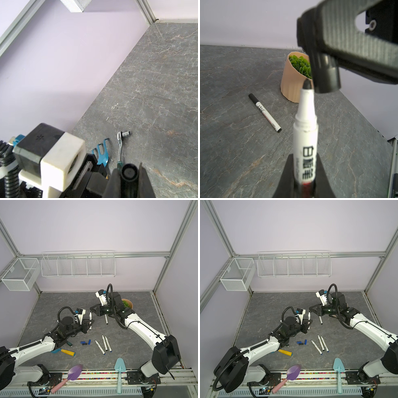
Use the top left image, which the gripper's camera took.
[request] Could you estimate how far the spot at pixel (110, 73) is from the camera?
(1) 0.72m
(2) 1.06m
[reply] 1
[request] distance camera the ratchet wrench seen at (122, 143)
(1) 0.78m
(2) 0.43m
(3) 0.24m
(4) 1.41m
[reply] 2
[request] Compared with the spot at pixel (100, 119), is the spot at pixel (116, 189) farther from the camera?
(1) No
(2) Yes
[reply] 1
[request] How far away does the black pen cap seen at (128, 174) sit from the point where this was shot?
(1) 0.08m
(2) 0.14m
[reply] 1
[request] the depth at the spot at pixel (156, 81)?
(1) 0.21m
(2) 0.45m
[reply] 2
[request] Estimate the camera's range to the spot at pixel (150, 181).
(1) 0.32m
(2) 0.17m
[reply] 1
